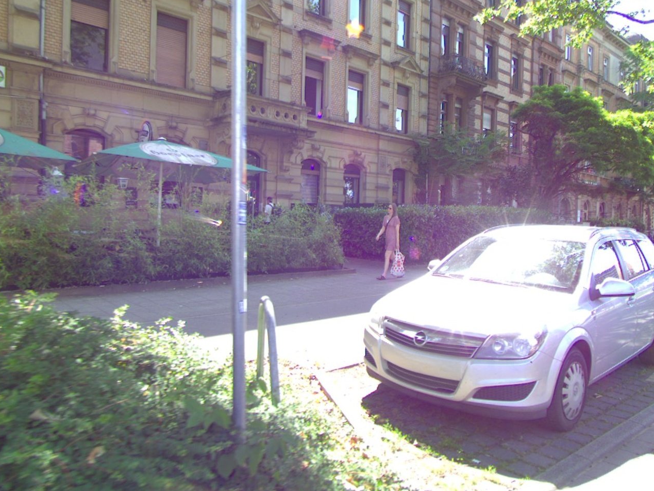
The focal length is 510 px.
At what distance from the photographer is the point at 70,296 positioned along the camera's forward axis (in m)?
7.91

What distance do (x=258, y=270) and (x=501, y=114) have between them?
2307cm

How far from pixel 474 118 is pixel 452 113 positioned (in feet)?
6.70

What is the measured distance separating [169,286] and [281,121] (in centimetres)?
918

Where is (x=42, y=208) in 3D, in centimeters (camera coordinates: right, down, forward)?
(-453, -57, 791)

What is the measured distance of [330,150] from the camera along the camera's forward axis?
20.2 m

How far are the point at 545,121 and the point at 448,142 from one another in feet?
12.4

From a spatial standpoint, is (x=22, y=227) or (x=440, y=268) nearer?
(x=440, y=268)

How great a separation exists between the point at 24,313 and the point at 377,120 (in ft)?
58.2

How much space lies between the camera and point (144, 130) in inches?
559

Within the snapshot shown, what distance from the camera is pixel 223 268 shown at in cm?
1019

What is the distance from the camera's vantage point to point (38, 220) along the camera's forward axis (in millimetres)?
7831

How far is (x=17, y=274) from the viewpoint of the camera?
7.83 meters

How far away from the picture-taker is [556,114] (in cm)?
2057

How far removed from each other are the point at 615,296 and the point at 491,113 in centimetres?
2636

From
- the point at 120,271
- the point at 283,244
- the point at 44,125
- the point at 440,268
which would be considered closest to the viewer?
the point at 440,268

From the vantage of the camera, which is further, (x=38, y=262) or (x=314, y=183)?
(x=314, y=183)

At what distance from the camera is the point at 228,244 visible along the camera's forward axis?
1064 centimetres

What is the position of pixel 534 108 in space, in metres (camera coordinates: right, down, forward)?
(8.43, -5.36, 21.02)

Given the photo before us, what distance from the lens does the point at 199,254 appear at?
9.90 metres

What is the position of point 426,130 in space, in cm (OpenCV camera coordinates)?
(476, -531, 2452)

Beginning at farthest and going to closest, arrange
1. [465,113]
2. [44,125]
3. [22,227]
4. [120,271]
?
[465,113], [44,125], [120,271], [22,227]

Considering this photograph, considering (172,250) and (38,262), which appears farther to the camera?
(172,250)
